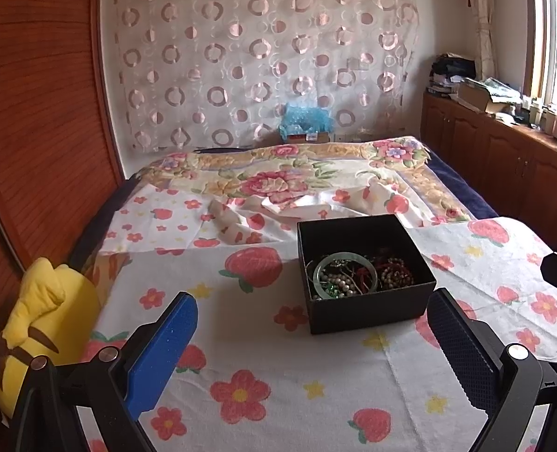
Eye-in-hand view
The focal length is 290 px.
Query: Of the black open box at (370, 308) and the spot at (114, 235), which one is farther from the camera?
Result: The spot at (114, 235)
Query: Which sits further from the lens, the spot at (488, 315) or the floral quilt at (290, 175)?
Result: The floral quilt at (290, 175)
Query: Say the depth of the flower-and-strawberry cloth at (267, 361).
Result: ~253mm
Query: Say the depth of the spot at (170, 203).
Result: ~1003mm
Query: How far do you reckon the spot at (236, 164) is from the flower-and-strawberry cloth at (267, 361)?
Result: ~1154mm
